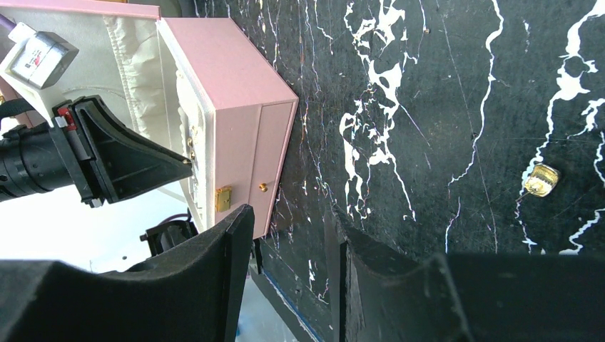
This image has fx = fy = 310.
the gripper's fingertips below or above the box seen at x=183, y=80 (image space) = below
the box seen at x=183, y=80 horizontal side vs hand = left
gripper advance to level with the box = 6.7 inches
